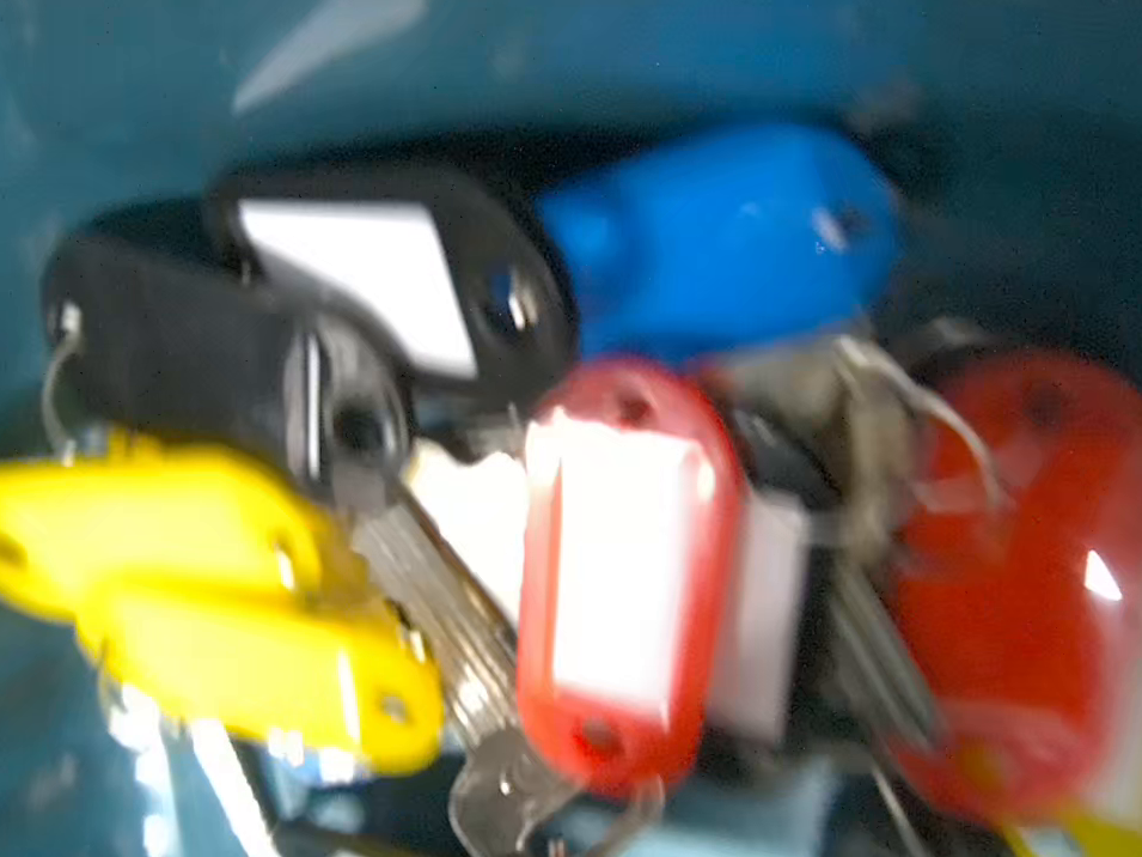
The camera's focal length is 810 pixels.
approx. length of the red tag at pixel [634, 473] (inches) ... 1.8
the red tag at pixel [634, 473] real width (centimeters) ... 2.1
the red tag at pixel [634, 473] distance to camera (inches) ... 3.1
